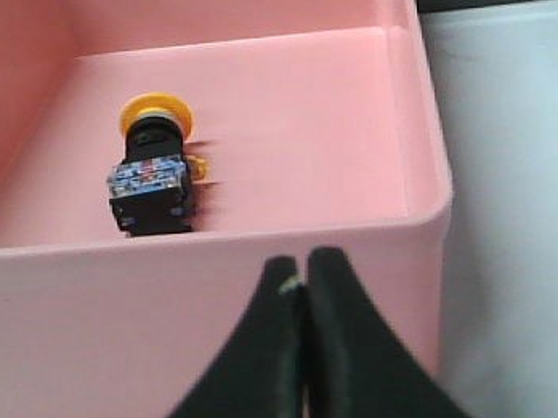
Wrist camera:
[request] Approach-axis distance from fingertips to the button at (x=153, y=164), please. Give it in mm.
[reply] Approximately 229 mm.
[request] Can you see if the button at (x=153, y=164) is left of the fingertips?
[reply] Yep.
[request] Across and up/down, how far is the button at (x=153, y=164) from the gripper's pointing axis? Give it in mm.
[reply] Left: 70 mm, down: 84 mm.
